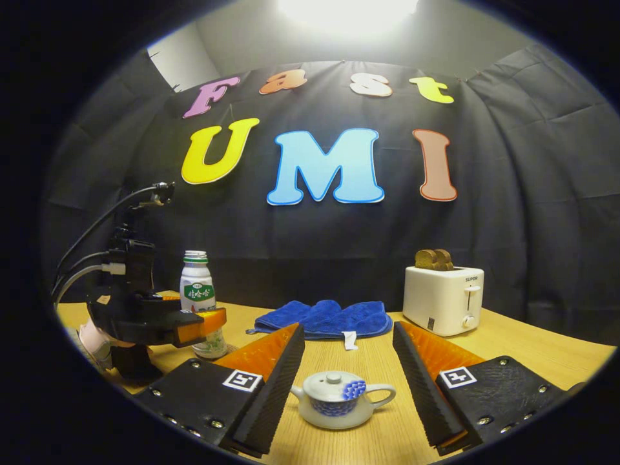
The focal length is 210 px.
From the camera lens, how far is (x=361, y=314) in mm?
441

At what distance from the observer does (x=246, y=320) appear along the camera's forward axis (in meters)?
0.478

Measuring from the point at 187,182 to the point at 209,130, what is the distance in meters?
0.273

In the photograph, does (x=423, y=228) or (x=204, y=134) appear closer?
(x=423, y=228)

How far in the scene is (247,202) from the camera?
654mm

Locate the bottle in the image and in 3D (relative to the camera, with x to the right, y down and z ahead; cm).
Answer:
[197,298], at (-16.1, 10.0, 24.6)

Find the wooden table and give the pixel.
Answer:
(509, 352)

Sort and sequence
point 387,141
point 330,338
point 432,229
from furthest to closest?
point 387,141 → point 432,229 → point 330,338

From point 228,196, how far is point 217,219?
9.5cm

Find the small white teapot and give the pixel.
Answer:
[334,403]

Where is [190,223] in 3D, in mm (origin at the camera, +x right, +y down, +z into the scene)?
(-433, -37, 661)

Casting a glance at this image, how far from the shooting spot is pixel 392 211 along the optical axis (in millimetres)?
605

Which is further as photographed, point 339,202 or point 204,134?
point 204,134

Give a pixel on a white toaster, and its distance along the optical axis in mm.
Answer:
[442, 301], 320 mm

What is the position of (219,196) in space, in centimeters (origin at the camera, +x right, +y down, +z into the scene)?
(-31.9, -14.0, 66.5)

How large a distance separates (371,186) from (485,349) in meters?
0.586

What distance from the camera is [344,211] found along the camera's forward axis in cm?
61.9

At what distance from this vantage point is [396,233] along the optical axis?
59.7cm

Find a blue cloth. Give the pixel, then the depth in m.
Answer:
(320, 318), 0.415 m

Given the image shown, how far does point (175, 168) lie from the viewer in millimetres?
670

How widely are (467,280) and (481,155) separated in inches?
26.83

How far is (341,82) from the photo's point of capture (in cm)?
78.4
